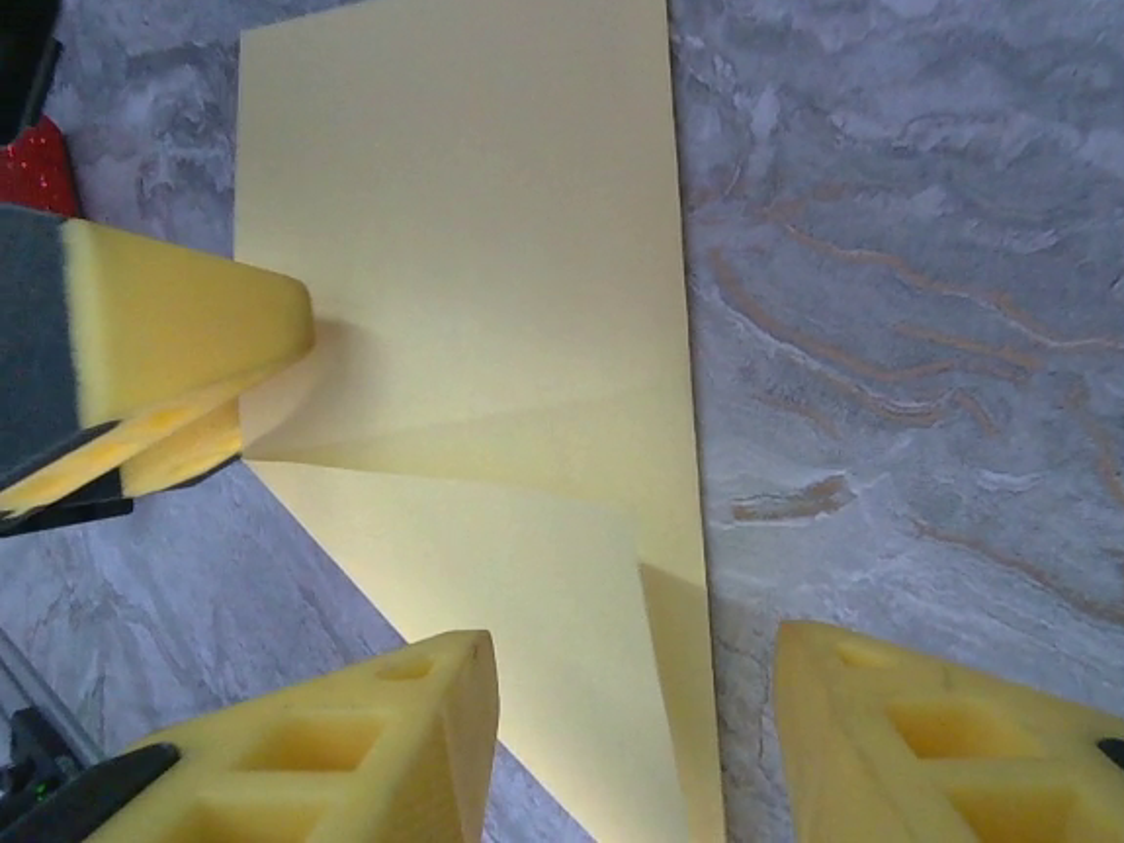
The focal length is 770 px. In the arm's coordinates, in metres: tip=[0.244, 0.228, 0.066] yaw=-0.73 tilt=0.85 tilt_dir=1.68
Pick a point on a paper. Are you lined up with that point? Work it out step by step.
Paper: at (458, 157)
Where the gripper would land, going straight down: (829, 593)
Offset right in the picture ~ -0.087 m
Offset up in the picture ~ 0.098 m
Picture right, in the arm's axes = (cos(yaw), sin(yaw)) = (cos(-0.73), sin(-0.73)) = (0.745, -0.667)
Picture up, in the arm's axes = (-sin(yaw), cos(yaw)) = (0.667, 0.745)
Move = offset right * picture right + offset up * picture up = -0.087 * (0.745, -0.667) + 0.098 * (0.667, 0.745) = (0.001, 0.131) m
New position = tip + move = (0.244, 0.228) + (0.001, 0.131) = (0.245, 0.359) m
Length of the move = sqrt(0.001**2 + 0.131**2) = 0.131 m
Lined up (within 0.02 m)? 0.131 >= 0.02, so no
